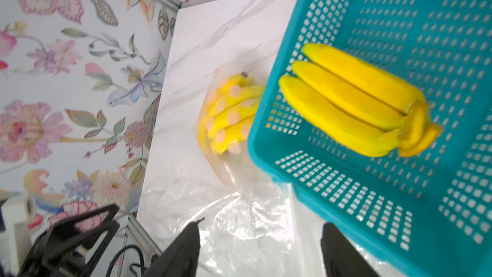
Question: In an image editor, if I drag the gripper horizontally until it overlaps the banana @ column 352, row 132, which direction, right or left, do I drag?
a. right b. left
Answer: a

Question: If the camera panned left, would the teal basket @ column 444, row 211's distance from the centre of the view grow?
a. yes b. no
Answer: a

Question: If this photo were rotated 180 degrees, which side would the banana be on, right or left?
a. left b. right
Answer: a

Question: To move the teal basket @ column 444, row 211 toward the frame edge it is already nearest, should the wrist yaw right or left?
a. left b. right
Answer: a

